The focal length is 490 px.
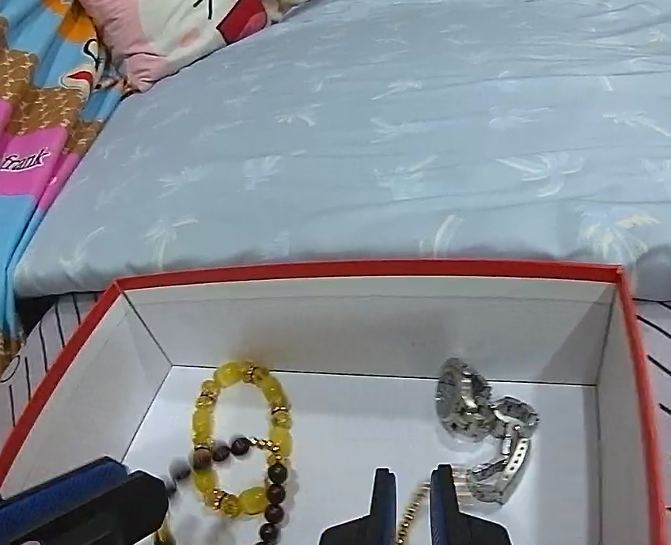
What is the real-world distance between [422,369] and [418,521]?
0.068m

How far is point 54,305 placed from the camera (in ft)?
1.216

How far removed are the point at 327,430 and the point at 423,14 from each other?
0.676 metres

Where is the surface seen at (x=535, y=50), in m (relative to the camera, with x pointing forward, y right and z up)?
(0.456, 0.199, 0.247)

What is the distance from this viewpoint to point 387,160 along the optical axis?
0.308m

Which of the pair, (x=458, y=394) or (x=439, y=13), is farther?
(x=439, y=13)

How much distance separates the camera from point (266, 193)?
313mm

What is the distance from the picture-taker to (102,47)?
70.0 cm

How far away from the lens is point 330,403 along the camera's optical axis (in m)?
0.216

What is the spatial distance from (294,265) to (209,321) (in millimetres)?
61

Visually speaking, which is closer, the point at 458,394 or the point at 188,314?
the point at 458,394

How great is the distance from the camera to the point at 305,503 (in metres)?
0.179

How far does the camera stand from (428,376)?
0.686 ft

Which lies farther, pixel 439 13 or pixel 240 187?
pixel 439 13

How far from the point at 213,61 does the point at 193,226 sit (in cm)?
54.9

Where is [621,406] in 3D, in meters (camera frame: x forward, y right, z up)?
(0.132, 0.090, -0.040)

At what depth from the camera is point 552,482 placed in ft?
0.513
